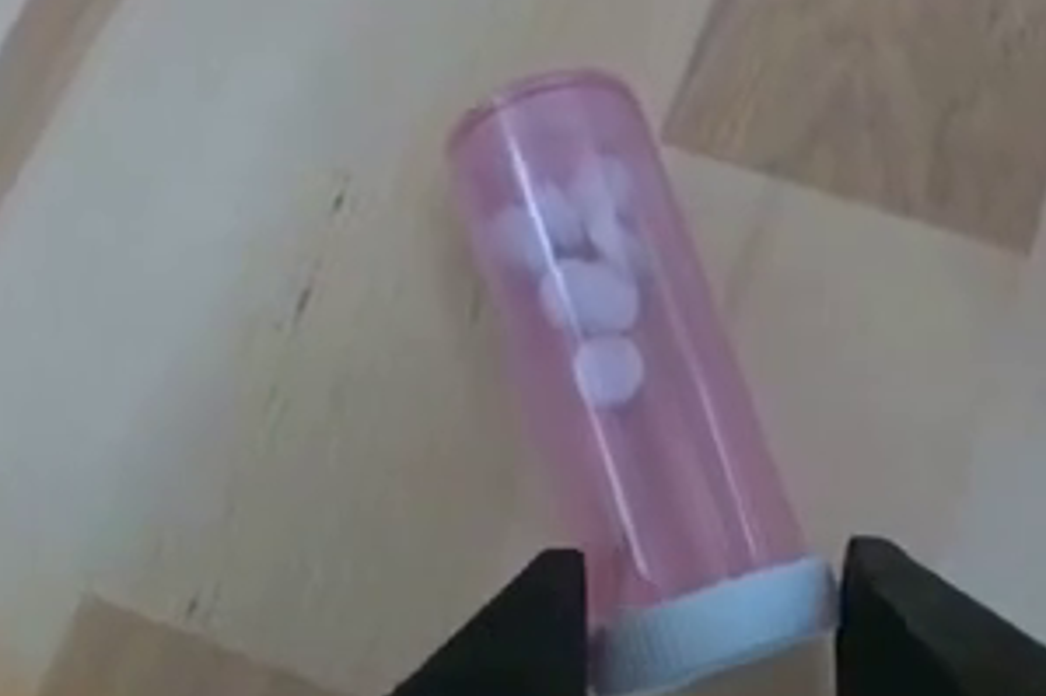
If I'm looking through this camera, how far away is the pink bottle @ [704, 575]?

113 mm.

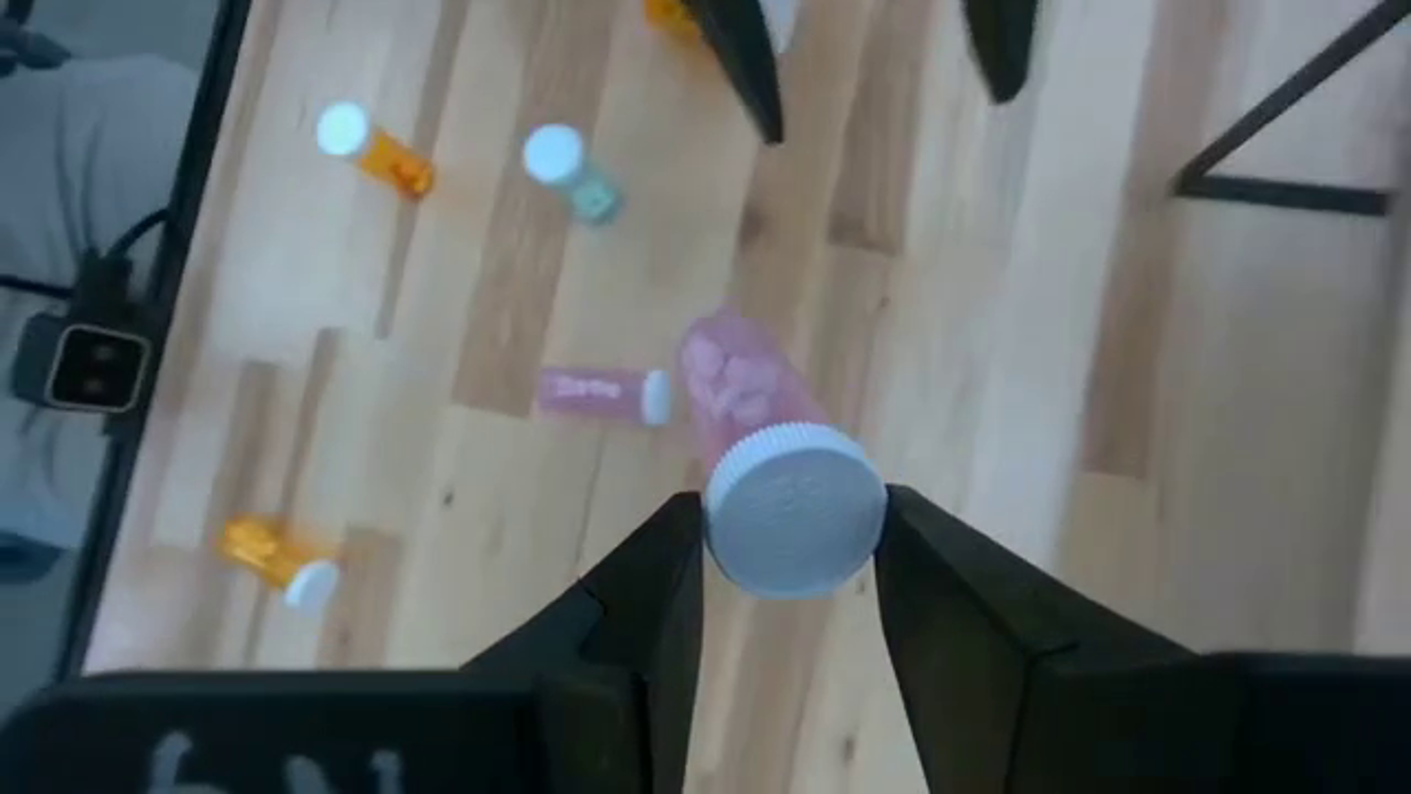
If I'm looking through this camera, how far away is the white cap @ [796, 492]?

98 mm.

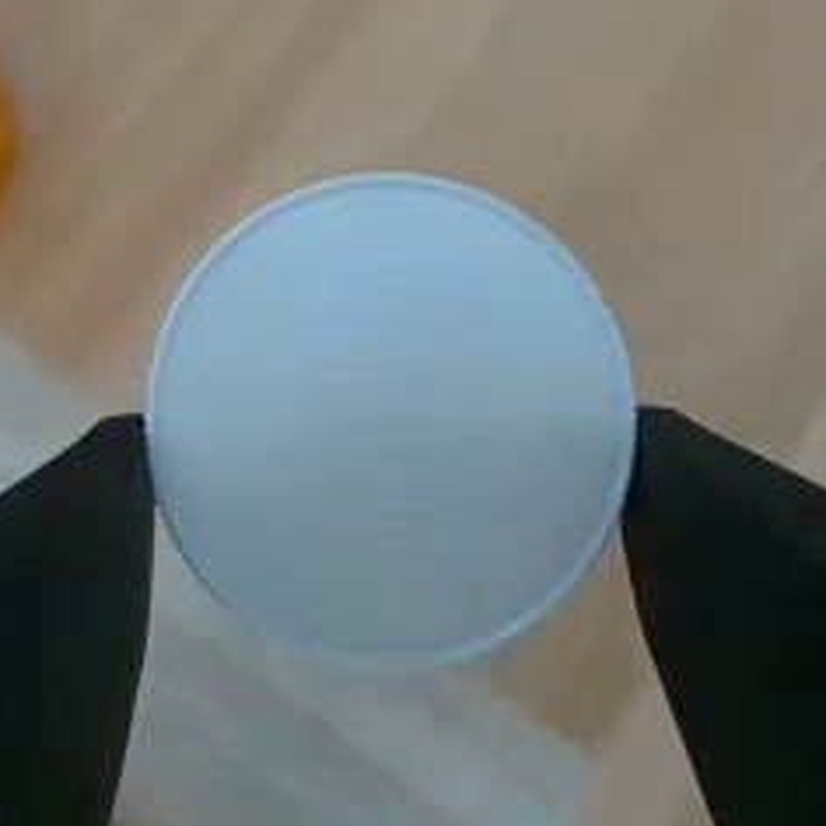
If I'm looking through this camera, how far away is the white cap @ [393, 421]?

100 mm.

